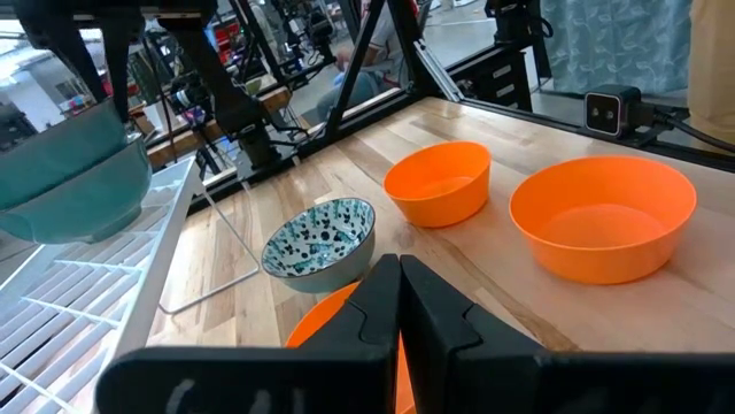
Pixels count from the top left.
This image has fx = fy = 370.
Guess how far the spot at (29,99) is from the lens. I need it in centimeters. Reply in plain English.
The spot at (29,99) is at a depth of 294.8 centimeters.
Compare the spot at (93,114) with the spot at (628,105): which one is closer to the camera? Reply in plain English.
Of the two, the spot at (93,114) and the spot at (628,105), the one nearest the camera is the spot at (93,114).
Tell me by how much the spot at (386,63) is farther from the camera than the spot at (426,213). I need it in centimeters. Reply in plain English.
The extra depth of the spot at (386,63) over the spot at (426,213) is 42.5 centimeters.
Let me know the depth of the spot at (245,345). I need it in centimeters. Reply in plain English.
The picture puts the spot at (245,345) at a depth of 35.8 centimeters.
